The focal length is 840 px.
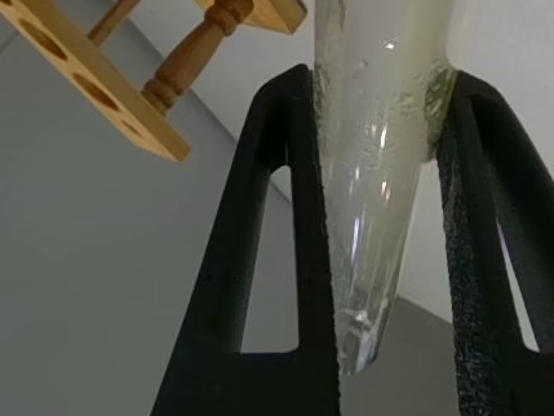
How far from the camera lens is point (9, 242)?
0.564 m

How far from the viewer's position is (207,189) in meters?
0.659

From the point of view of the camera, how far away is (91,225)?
0.599 meters

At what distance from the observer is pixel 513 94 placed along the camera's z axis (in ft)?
0.990

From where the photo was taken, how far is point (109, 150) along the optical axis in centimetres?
59.1

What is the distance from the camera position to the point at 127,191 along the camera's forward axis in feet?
2.004

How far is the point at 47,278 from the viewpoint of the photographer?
1.938 feet

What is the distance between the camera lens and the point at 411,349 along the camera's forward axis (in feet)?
2.862

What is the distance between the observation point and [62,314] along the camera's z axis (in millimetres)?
607
